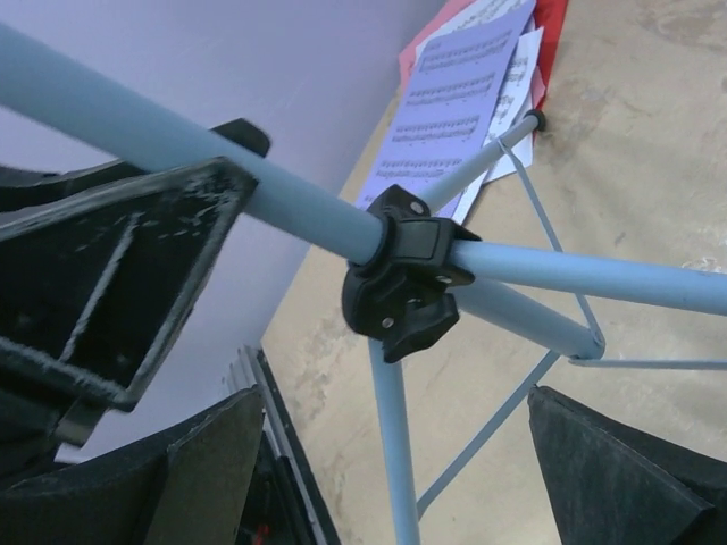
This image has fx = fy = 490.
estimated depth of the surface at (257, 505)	58.3 cm
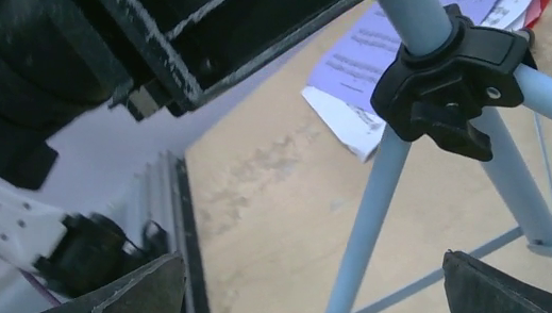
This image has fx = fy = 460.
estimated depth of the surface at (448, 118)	15.7 cm
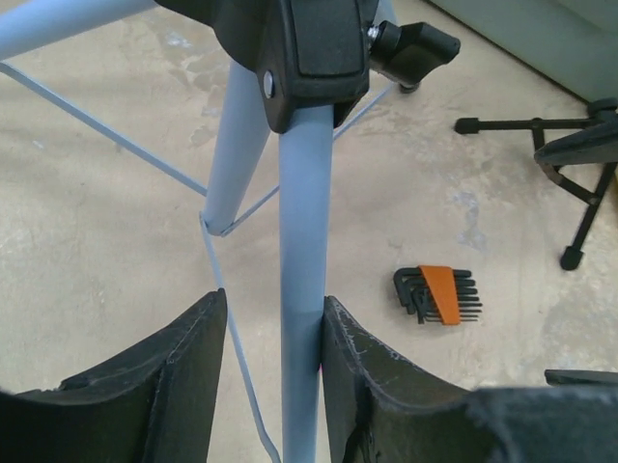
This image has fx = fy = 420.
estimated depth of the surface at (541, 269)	38.6 cm
